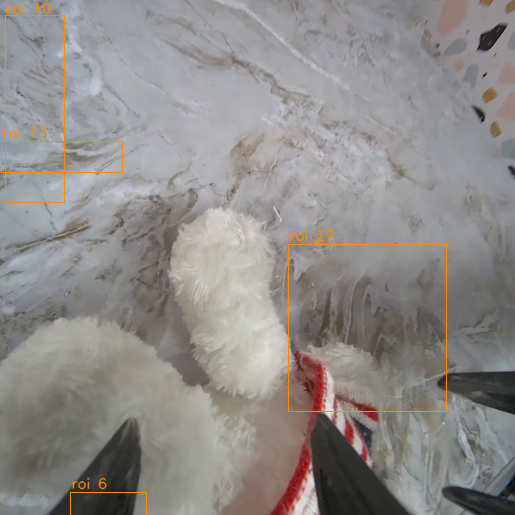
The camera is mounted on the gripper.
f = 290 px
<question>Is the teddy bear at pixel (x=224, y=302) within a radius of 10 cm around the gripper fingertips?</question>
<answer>Yes.</answer>
